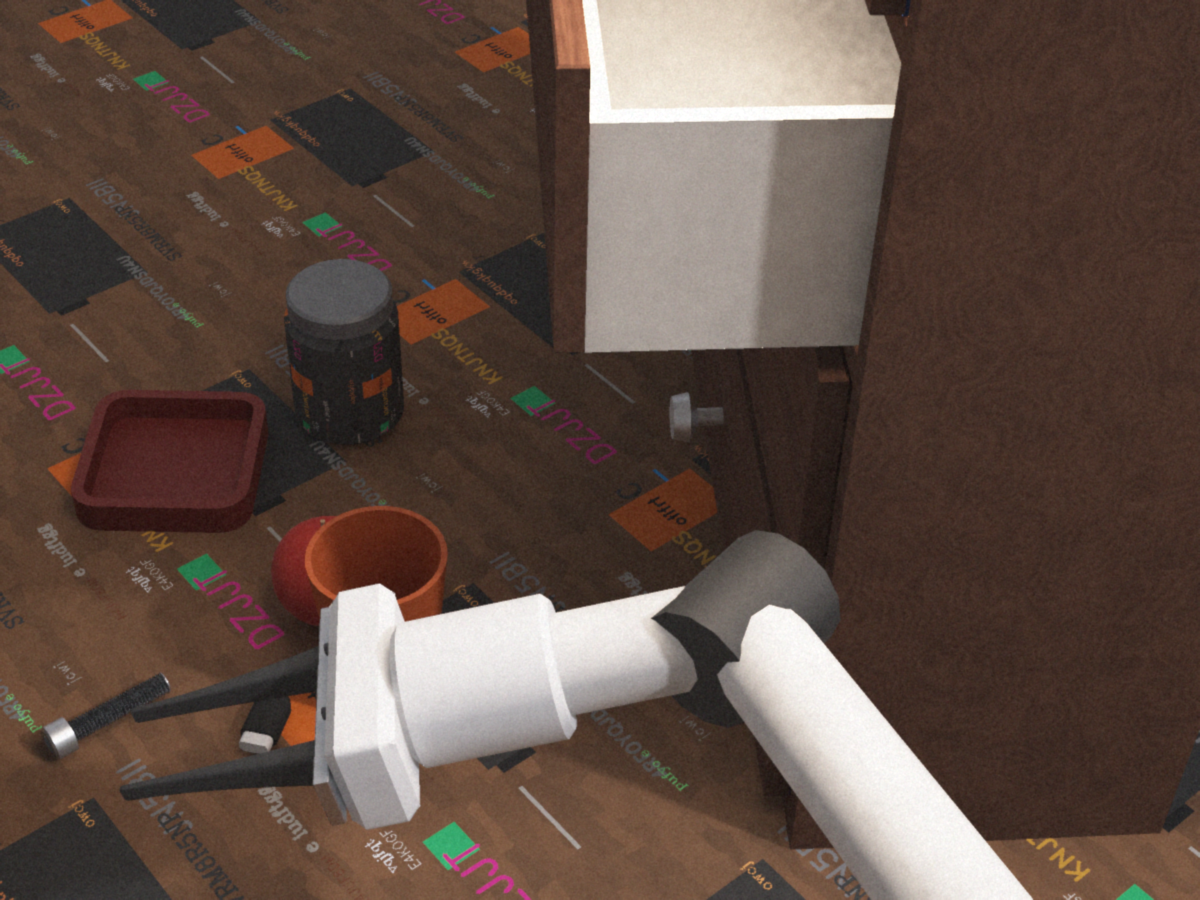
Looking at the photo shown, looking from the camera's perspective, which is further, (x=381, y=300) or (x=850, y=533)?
(x=381, y=300)

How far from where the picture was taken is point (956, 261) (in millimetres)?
673

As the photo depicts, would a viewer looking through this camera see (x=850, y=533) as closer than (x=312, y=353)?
Yes

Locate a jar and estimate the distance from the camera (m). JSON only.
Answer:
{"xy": [344, 351], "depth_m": 1.065}

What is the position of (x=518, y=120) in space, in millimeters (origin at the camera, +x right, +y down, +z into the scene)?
(-61, -246, 1389)

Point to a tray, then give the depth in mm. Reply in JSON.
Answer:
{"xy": [171, 461], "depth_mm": 1103}

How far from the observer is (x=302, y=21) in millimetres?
1488

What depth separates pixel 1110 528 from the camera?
0.773 meters

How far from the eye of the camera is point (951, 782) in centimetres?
88.5

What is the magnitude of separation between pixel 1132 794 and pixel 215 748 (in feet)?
1.501

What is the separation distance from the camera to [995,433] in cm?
73.2

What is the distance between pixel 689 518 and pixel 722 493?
4.9cm

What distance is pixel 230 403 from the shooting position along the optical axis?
1123 mm

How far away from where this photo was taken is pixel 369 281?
3.549 ft

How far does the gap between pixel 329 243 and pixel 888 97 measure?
0.524m

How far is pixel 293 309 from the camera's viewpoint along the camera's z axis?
1.063 metres

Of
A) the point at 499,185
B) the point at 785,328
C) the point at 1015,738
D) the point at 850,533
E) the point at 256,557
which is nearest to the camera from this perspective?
the point at 785,328

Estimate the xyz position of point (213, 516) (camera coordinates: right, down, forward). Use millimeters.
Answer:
(-219, 38, 1056)

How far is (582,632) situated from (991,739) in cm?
26.3
